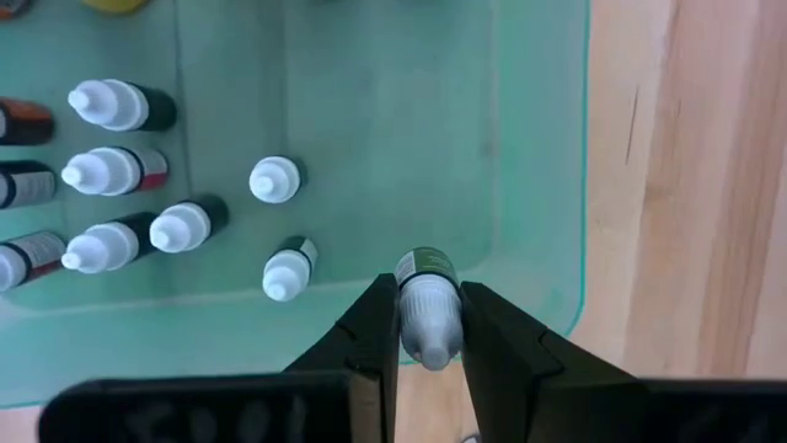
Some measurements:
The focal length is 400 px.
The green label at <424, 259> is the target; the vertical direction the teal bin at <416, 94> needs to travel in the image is down.
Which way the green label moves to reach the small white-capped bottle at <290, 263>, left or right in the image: left.
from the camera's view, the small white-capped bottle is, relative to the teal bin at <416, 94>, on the left.
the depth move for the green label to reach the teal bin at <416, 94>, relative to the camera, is farther
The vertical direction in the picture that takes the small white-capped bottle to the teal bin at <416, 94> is up.
